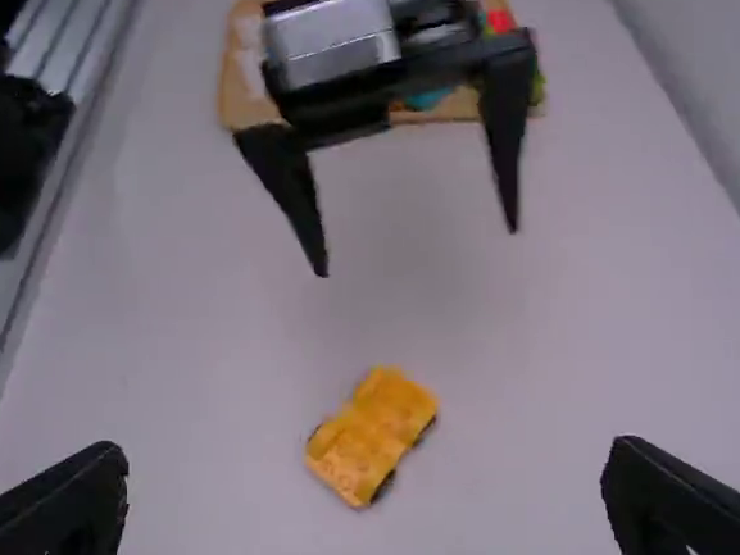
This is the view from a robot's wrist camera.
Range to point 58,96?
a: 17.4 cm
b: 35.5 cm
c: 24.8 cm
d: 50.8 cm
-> d
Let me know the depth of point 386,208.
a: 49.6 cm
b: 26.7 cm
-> a
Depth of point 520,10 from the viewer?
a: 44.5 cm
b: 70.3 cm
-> b
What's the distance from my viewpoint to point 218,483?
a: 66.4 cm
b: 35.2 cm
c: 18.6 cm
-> b
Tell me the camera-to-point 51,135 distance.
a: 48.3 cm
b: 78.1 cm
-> a
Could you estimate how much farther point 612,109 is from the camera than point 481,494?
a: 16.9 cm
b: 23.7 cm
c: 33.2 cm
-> b
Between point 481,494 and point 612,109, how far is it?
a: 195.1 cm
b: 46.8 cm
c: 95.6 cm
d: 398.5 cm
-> b
